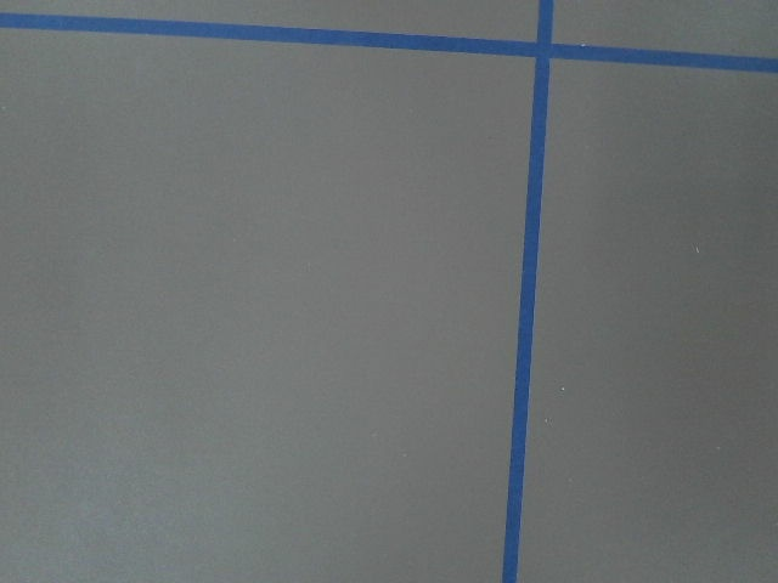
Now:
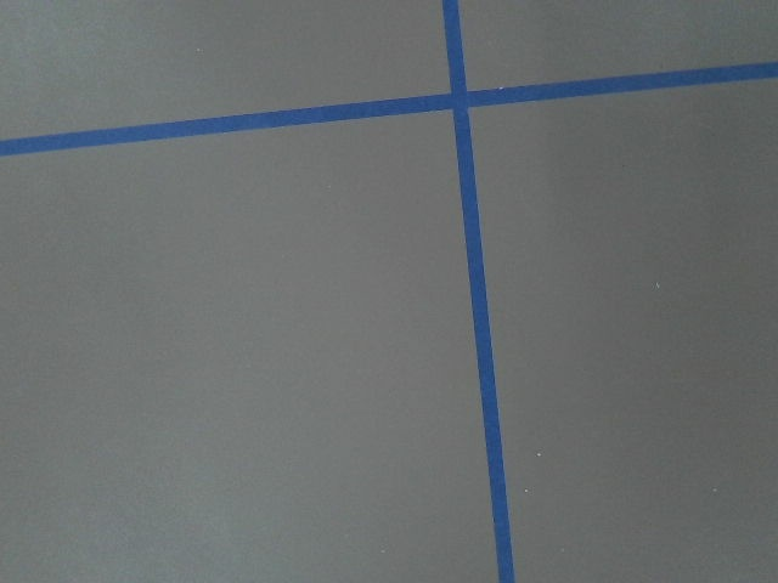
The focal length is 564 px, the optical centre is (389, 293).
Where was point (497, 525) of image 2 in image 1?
[513, 448]
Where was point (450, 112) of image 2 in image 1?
[533, 60]
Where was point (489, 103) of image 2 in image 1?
[569, 57]
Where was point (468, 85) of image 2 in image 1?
[553, 37]
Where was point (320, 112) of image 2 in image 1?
[413, 40]
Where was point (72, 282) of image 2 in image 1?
[158, 160]
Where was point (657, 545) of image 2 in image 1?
[656, 491]
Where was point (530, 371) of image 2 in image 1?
[567, 311]
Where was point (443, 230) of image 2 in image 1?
[508, 167]
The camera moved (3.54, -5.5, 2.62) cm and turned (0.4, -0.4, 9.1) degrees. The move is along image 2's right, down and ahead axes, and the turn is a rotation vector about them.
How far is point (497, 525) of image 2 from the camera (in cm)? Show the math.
In image 1: (513, 448)
Lens distortion: small
Corrected for the turn = (513, 448) rotated by (-0.4, 0.4, -9.1) degrees = (541, 431)
Disparity in y = 431 - 525 = -94 px
Pixels from centre = 431 - 293 = 138 px
Depth = (focal length · move down - pixels from centre · move ahead) / disparity = (564 · (-5.5) - 138 · 2.62) / (-94) = (-3102 - 361.56) / (-94) = -3463.56 / (-94) = 36.8 cm
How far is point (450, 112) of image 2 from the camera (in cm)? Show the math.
In image 1: (533, 60)
Lens distortion: small
Corrected for the turn = (533, 60) rotated by (-0.4, 0.4, -9.1) degrees = (498, 44)
Disparity in y = 44 - 112 = -68 px
Pixels from centre = 44 - 293 = -249 px
Depth = (focal length · move down - pixels from centre · move ahead) / disparity = (564 · (-5.5) - (-249) · 2.62) / (-68) = (-3102 - (-652.38)) / (-68) = -2449.62 / (-68) = 36.0 cm
